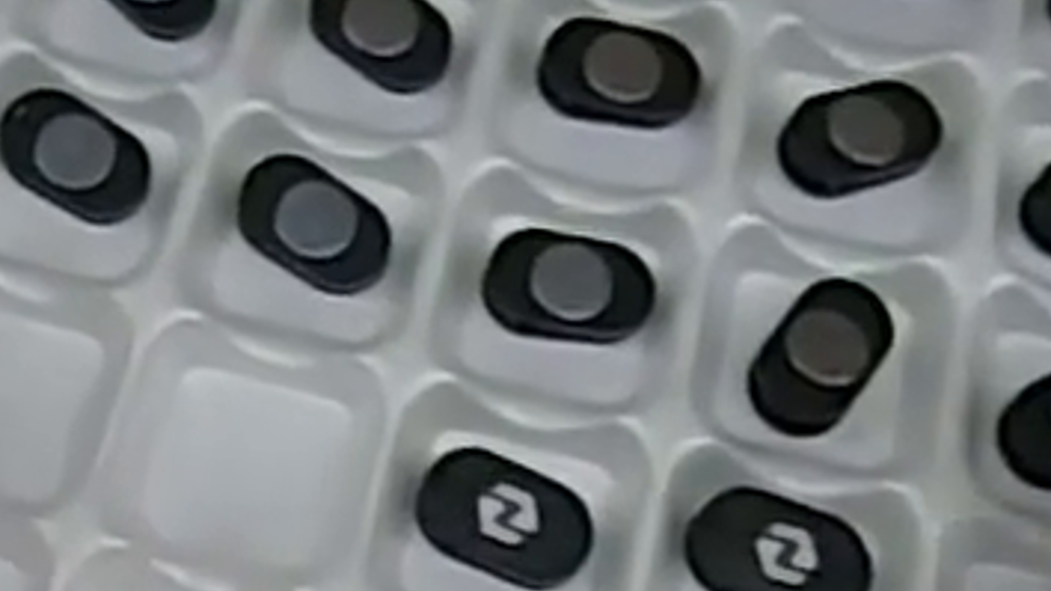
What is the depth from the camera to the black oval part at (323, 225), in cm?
36.0
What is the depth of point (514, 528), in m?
0.332
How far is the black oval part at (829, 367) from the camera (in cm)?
34.7
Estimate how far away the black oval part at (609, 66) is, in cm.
37.3
